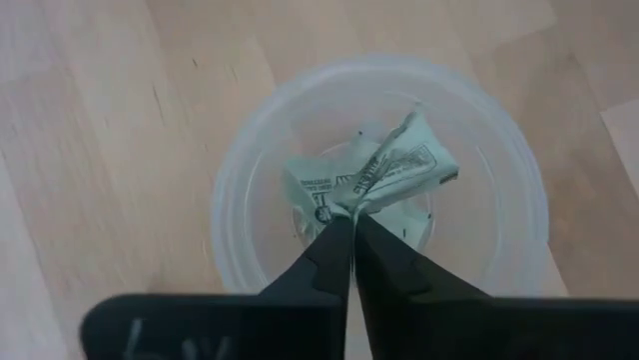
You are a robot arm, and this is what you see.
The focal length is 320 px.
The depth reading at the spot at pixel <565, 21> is 16.0 cm.
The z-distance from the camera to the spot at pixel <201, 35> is 16.4 cm.
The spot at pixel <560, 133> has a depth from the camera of 15.7 cm.
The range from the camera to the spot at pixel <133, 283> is 15.8 cm.
